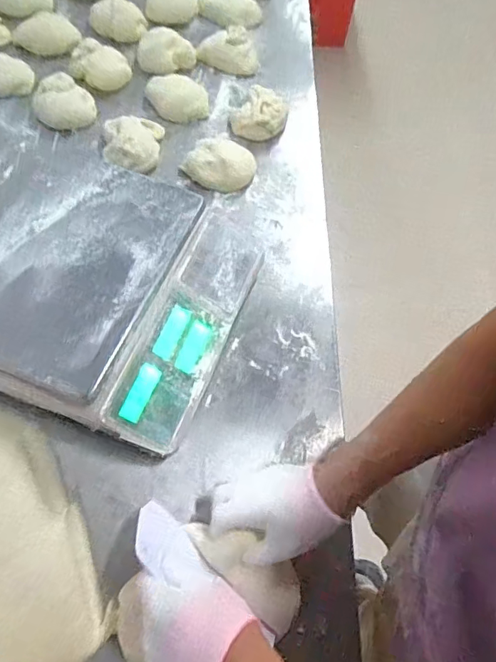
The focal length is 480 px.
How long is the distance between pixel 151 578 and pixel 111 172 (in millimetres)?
504

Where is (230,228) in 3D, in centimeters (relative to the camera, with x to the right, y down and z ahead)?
(-2.4, -14.6, 68.0)

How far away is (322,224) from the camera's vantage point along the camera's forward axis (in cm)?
76.3

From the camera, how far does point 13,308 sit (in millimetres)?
564

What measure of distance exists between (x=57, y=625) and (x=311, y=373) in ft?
1.336

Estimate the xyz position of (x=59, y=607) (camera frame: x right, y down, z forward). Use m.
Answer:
(-0.199, 0.293, 0.513)

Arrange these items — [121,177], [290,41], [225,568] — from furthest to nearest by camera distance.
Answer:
1. [290,41]
2. [121,177]
3. [225,568]

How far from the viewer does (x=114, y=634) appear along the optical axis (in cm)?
51.8

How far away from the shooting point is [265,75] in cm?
96.4

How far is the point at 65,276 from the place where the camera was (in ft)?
1.909

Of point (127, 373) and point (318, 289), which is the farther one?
point (318, 289)

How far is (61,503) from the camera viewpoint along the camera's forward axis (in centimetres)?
57.6

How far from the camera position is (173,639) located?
1.311 ft

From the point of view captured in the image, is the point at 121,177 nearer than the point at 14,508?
No

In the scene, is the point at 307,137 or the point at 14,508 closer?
the point at 14,508

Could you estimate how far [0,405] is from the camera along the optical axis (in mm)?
610

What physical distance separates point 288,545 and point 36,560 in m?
0.277

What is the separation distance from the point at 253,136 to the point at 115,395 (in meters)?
0.535

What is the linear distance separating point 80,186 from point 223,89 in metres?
0.412

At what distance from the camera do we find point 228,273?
0.653 meters

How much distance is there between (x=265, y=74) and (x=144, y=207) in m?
0.520

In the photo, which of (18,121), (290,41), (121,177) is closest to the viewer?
(121,177)

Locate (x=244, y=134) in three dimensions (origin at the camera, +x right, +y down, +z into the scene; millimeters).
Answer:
(-6, -348, 842)
